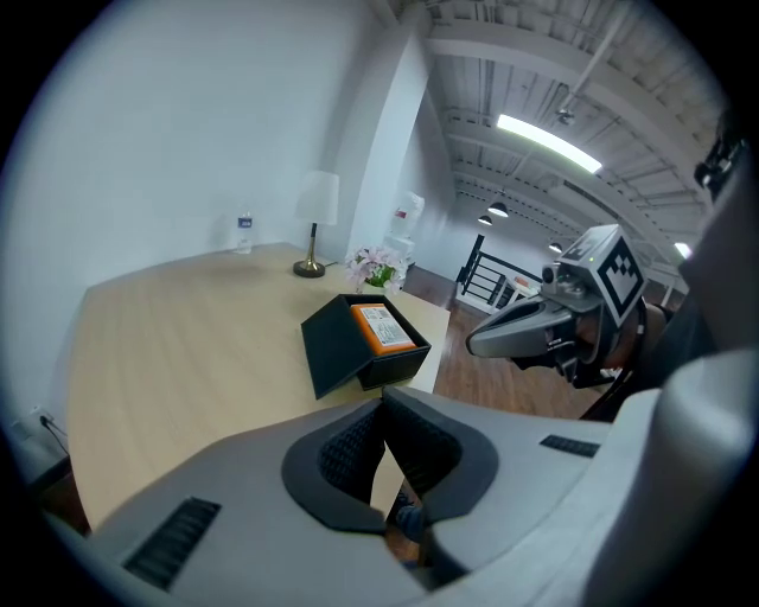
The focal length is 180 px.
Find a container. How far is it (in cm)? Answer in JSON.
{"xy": [397, 364], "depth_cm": 30.3}
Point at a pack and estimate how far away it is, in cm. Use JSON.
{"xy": [383, 327], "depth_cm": 35.3}
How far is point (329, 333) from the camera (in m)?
0.340
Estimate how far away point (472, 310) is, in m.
3.045
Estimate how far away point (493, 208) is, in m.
3.391
